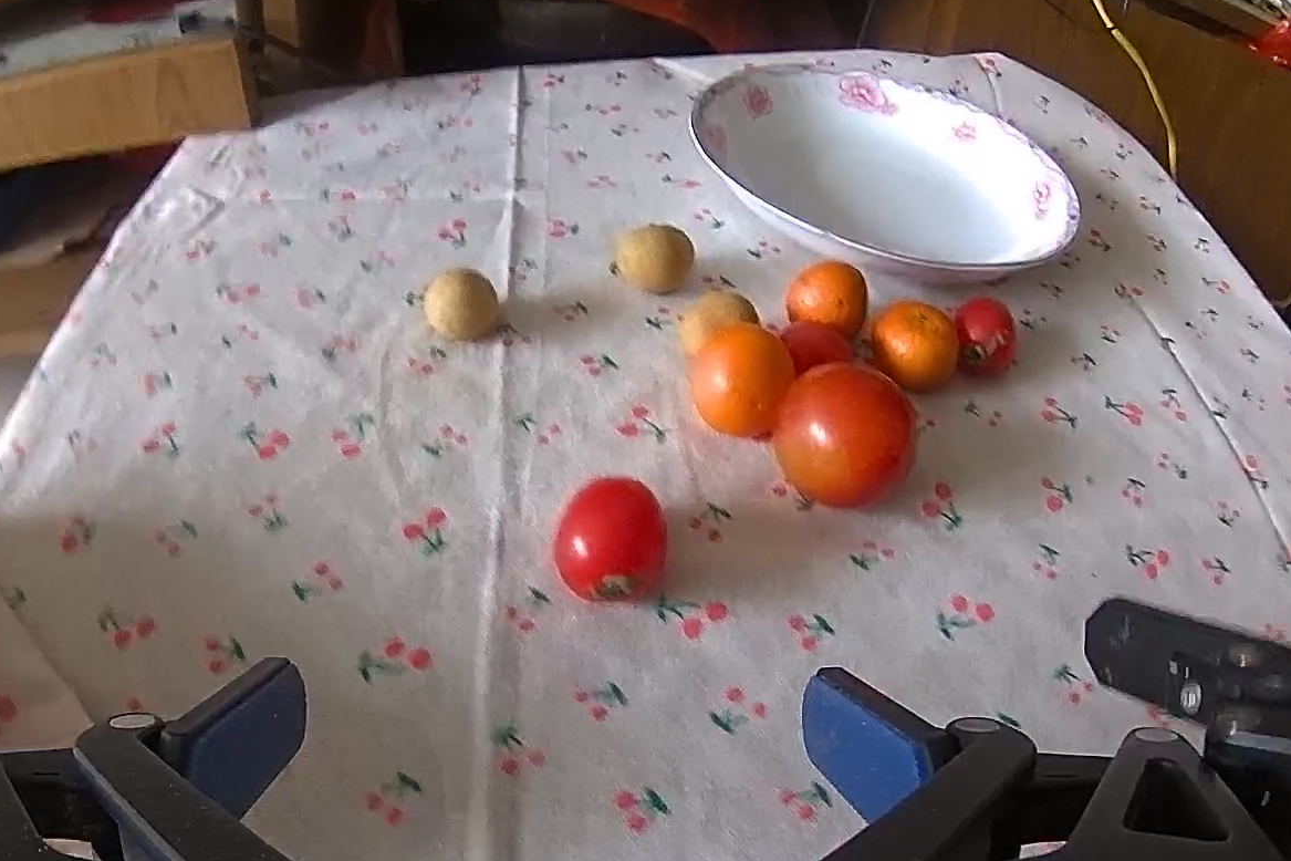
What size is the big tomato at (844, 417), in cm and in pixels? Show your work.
Physical size ≈ 4.1 cm
Endpoints: (844, 363), (844, 506)
Size in the image = 506 − 363 = 143 px
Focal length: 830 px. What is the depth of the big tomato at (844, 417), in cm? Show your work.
Distance from the camera = focal length × physical size ÷ size in the image = 830 × 4.1 ÷ 143 = 23.8 cm
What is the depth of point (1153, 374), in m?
0.28
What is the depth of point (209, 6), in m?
0.40
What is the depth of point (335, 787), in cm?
18.7
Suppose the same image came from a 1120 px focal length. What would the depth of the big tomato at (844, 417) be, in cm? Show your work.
Distance from the camera = focal length × physical size ÷ size in the image = 1120 × 4.1 ÷ 143 = 32.1 cm
